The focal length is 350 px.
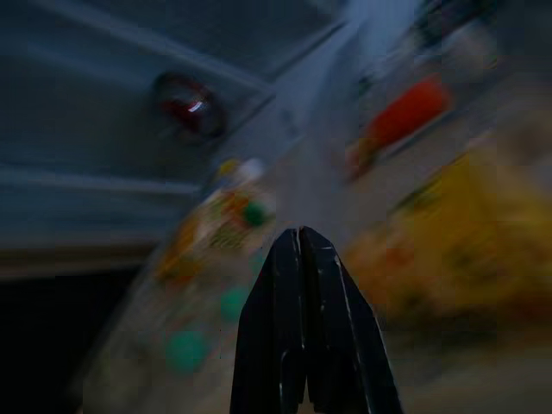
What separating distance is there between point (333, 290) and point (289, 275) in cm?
1.1

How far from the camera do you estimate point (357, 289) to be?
0.08 metres

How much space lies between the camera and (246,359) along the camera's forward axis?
0.07 metres

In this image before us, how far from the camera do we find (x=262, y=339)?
69mm

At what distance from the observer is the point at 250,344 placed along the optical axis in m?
0.07

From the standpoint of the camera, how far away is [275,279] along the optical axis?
0.08 meters

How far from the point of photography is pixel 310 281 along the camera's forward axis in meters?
0.08

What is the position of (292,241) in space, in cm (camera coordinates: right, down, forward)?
(0.4, 0.9, 9.4)

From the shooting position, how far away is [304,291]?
0.256 feet

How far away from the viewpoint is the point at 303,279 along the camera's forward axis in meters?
0.08

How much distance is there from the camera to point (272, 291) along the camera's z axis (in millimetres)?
78

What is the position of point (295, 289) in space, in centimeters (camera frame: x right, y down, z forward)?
(0.4, 1.8, 7.7)

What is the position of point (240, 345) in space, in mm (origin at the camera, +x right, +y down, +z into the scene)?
(-8, 28, 70)
